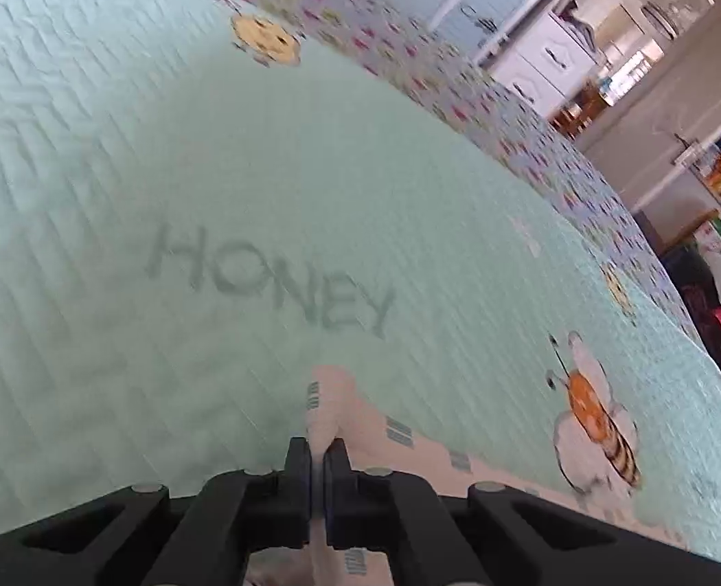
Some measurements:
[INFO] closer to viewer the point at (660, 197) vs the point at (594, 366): the point at (594, 366)
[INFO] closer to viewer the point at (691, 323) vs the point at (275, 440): the point at (275, 440)
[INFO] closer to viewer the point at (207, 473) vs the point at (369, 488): the point at (369, 488)
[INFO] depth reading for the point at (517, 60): 203.6cm
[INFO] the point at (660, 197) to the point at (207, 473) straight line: 279.9cm
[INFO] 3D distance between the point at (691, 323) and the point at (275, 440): 122.2cm
